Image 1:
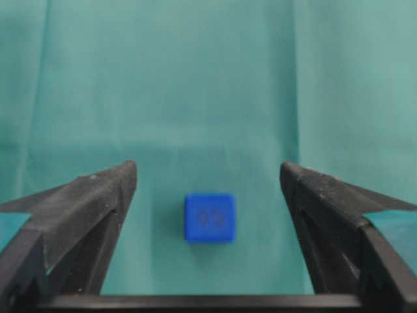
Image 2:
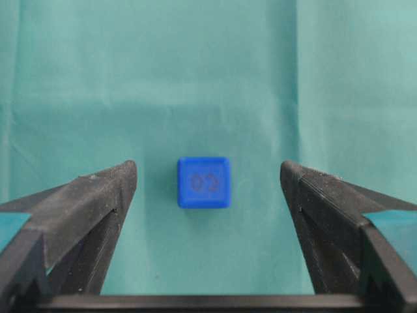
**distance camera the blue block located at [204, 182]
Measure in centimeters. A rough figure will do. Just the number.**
31

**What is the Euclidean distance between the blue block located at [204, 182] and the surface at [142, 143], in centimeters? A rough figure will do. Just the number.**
7

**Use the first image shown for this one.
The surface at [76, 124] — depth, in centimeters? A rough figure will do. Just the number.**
38

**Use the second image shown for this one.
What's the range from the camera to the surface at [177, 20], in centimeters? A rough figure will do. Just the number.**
36

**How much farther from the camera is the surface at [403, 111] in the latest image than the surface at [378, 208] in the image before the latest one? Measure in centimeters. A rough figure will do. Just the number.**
25

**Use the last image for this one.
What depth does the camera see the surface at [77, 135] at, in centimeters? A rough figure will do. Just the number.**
35

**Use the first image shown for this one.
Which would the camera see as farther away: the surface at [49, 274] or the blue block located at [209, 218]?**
blue block located at [209, 218]

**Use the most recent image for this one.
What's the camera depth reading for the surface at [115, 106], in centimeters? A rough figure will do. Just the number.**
35

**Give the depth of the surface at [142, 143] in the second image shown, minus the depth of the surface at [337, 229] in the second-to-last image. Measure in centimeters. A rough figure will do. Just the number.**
24

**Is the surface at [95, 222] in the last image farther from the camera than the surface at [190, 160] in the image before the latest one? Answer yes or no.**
no

